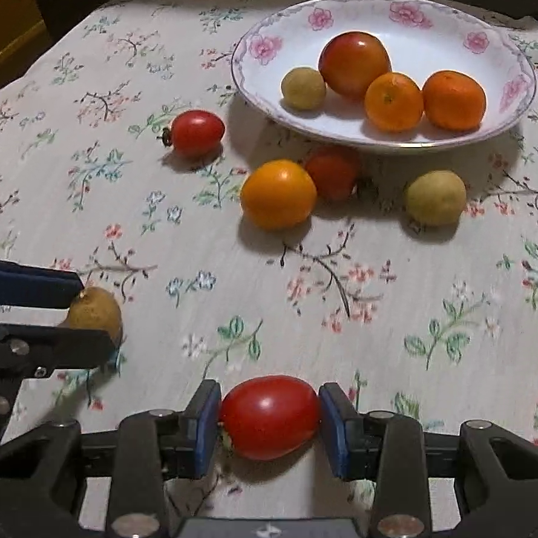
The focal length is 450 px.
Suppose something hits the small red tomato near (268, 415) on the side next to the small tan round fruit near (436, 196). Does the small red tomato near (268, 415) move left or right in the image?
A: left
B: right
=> A
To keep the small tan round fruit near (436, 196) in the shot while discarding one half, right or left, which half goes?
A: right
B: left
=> B
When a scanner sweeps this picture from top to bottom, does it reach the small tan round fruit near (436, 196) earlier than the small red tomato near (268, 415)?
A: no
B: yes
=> B
